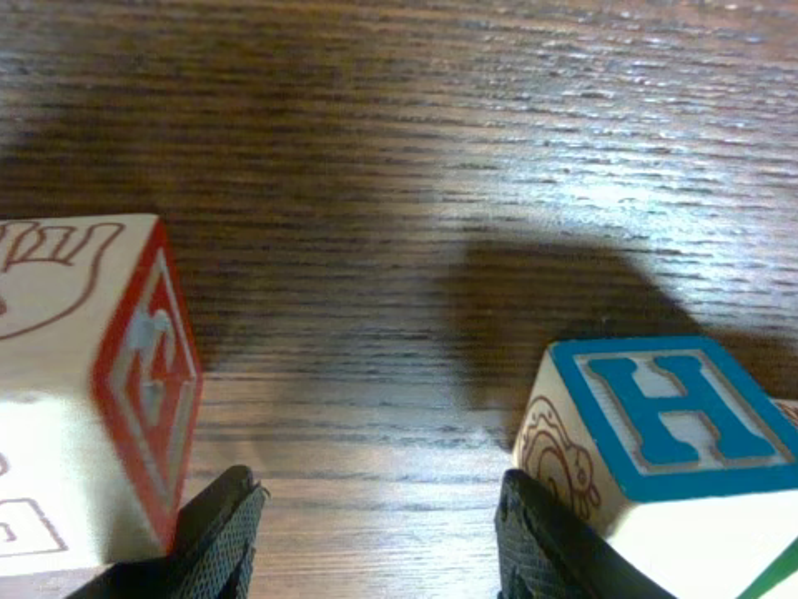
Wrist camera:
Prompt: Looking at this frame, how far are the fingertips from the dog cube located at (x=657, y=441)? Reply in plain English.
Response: Straight-line range from the fingertips to the dog cube located at (x=657, y=441): 1.9in.

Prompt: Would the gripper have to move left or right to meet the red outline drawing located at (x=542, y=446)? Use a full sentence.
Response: From the hand's current position, the red outline drawing located at (x=542, y=446) is to the right.

